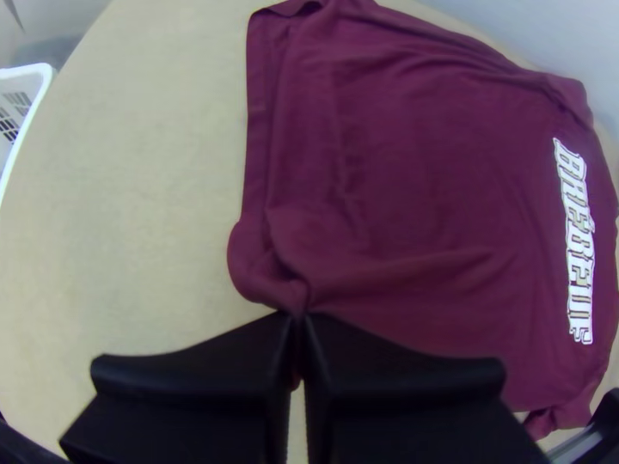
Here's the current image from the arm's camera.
Camera-to-point at (198,32) range? Use cm.
~25.1 cm

Checking: how far is the point at (142,146) from my camera right now? Use cm.
~21.9 cm

Could you estimate how far the point at (487,158) is from the camera? Use cm.
~27.1 cm

how far is it the point at (405,240) to the point at (434,64)
Use cm.
~21.5 cm

